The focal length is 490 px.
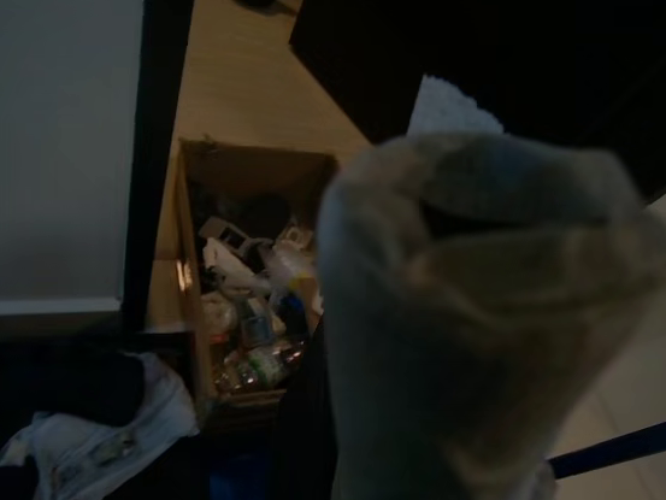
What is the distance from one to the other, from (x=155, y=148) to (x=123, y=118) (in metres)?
0.04

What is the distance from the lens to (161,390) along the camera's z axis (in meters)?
0.68

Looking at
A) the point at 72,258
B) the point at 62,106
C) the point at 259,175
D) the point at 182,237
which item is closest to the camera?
the point at 62,106

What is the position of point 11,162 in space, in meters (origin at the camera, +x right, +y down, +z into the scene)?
(-0.278, -0.076, 0.430)

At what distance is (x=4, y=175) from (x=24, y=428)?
35.6 centimetres

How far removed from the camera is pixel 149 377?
67.6 centimetres

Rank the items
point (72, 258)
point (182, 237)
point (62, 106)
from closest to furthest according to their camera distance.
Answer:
point (62, 106)
point (72, 258)
point (182, 237)

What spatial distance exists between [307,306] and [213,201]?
0.871 feet

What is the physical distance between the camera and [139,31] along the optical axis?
0.35 meters

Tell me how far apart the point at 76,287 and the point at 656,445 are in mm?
636

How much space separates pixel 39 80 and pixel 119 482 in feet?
1.65

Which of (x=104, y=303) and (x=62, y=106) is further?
(x=104, y=303)

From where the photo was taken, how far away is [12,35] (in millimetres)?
336

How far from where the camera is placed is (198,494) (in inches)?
26.13

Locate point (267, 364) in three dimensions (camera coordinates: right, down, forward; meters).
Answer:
(-0.089, 0.157, 0.675)

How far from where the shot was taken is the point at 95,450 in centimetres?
62.9

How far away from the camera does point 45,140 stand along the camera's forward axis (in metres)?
0.42

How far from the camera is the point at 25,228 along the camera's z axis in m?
0.51

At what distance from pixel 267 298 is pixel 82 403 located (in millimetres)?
292

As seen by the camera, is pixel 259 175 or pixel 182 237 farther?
pixel 259 175

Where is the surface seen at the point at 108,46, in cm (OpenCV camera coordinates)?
(-16.2, -14.7, 35.8)

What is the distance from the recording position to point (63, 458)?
0.61 metres
